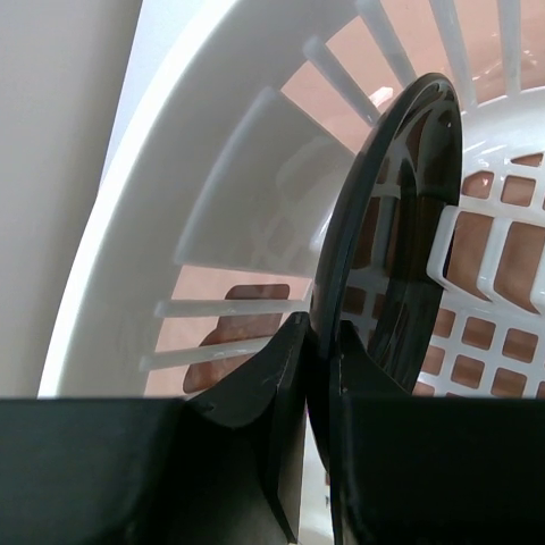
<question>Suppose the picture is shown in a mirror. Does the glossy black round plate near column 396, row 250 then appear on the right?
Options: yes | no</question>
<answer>no</answer>
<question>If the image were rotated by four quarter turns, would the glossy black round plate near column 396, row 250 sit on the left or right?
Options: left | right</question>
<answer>right</answer>
